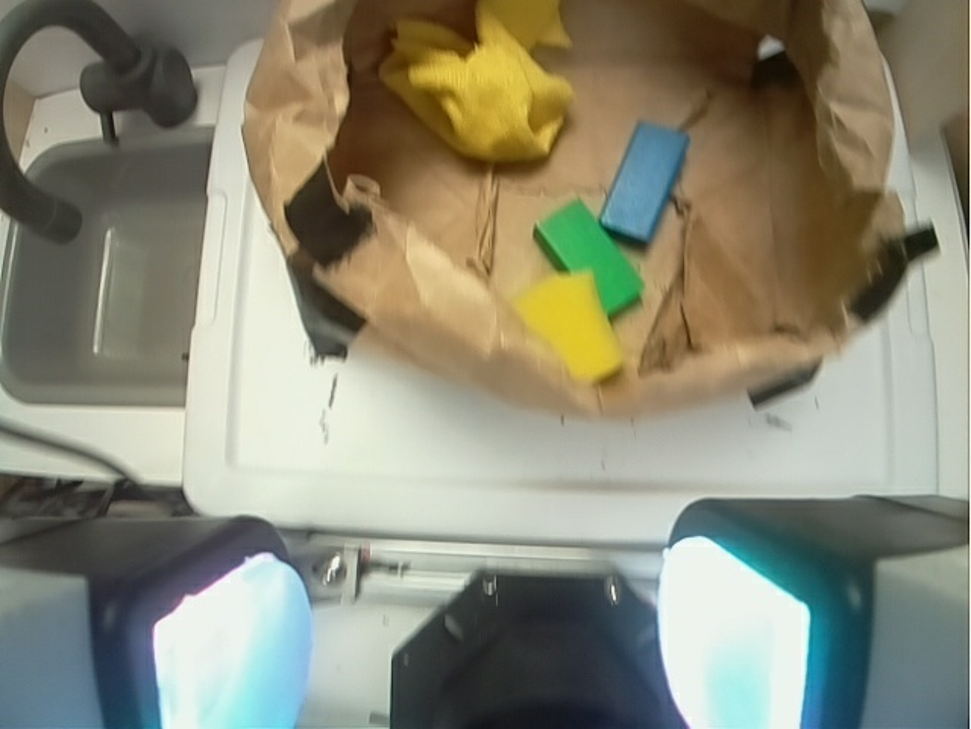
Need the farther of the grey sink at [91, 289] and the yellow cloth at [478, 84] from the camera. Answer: grey sink
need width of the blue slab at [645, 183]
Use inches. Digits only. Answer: 1.2
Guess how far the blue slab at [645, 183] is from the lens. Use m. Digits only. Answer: 0.262
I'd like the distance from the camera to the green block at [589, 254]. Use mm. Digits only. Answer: 263
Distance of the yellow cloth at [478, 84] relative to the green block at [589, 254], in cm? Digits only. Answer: 10.1
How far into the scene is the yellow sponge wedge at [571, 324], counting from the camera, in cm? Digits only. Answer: 24.2
